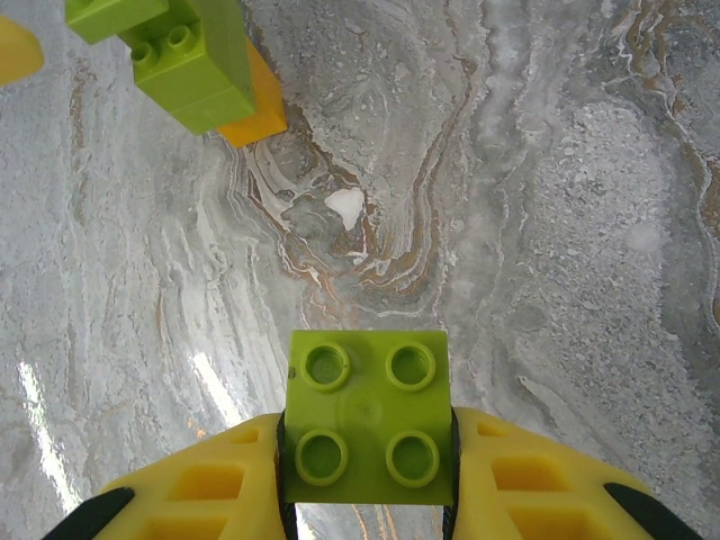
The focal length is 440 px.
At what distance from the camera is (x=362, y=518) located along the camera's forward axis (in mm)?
176

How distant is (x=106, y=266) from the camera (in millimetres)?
244

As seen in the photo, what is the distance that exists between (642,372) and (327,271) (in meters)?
0.134

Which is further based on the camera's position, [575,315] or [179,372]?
[179,372]

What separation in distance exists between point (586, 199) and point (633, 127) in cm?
3.8

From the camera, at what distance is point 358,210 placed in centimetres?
21.1

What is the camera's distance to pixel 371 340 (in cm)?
8.7

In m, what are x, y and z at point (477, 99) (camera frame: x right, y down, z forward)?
(0.055, -0.081, 0.208)

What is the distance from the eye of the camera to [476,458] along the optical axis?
0.070 metres

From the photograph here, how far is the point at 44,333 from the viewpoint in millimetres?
244

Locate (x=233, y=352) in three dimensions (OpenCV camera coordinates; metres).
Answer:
(-0.061, 0.039, 0.210)

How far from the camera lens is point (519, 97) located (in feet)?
0.666

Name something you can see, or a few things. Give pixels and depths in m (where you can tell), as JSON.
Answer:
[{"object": "small white fleck", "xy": [343, 206], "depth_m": 0.213}, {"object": "green block", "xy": [198, 63], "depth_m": 0.161}, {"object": "orange brick", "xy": [260, 115]}, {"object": "square four-stud lime-green lego brick", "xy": [367, 422], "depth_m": 0.082}]

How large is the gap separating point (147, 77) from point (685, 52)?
0.222m

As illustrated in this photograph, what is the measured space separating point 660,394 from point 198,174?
0.238m

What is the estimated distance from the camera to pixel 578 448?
16.2 cm

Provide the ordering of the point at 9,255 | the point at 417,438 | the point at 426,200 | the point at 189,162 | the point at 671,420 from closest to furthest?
the point at 417,438, the point at 671,420, the point at 426,200, the point at 189,162, the point at 9,255

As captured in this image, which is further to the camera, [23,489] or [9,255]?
[9,255]
